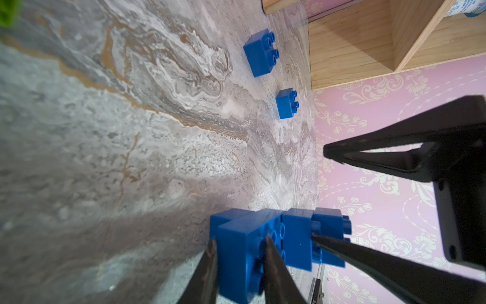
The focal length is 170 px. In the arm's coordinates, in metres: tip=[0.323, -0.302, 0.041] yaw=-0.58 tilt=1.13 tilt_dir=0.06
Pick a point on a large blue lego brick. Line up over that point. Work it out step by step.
Large blue lego brick: at (240, 235)
Spot straight below the gripper: (202, 235)
Gap right in the image ≈ -0.010 m, after correcting for the viewing angle (in raw pixels, the point is right of the landing spot)
Gap up in the image ≈ 0.009 m
Image right, in the arm's axes = (cos(yaw), sin(yaw)) = (cos(-0.58), sin(-0.58)) = (0.836, -0.548)
Image up, in the arm's axes = (-sin(yaw), cos(yaw)) = (0.548, 0.836)
Move = gap right * image right + gap up * image up = -0.010 * (0.836, -0.548) + 0.009 * (0.548, 0.836) = (-0.003, 0.013) m
New position = tip + move = (0.323, -0.302) + (-0.003, 0.013) = (0.320, -0.289) m
Distance to move = sqrt((-0.003)^2 + 0.013^2) = 0.013 m
Lined up before the move (within 0.02 m)? 0.013 < 0.02, so yes
